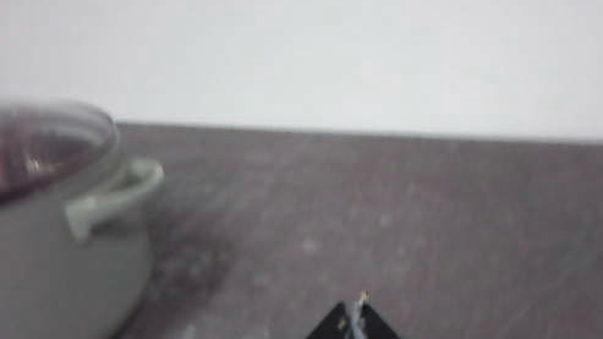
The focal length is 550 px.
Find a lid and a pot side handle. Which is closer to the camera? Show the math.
Lid: at (12, 147), depth ≈ 42.9 cm
Pot side handle: at (91, 211), depth ≈ 31.3 cm
Comparison: 31.3 < 42.9
Answer: pot side handle
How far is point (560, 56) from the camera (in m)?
0.704
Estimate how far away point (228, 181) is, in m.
0.644
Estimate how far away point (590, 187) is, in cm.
59.7
